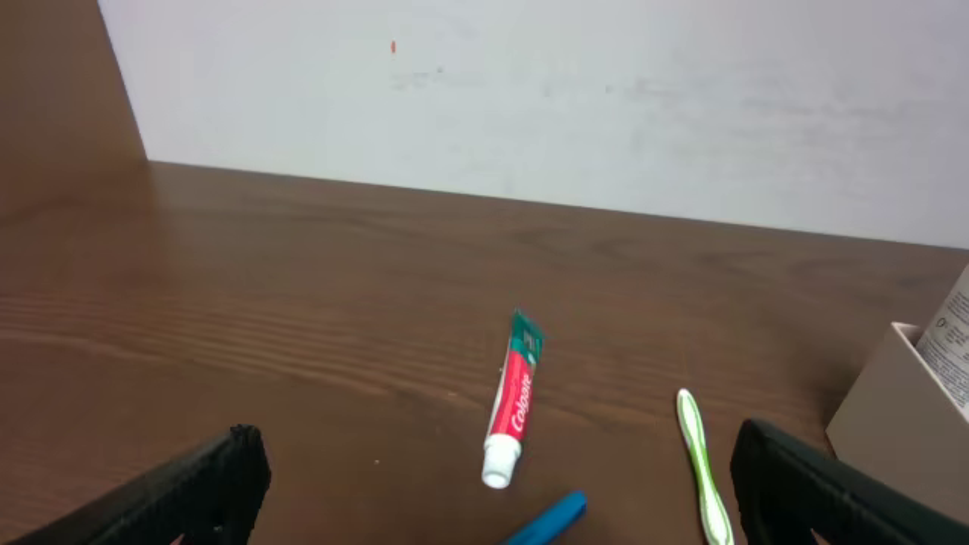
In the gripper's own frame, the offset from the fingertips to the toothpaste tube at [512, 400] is 1.5 cm right, 13.3 cm down and 16.9 cm forward.
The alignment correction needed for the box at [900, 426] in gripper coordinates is 21.2 cm right and 10.8 cm down.
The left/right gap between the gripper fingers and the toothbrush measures 12.8 cm right.
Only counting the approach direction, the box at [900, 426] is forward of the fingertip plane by 12.0 cm.
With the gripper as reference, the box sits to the right.
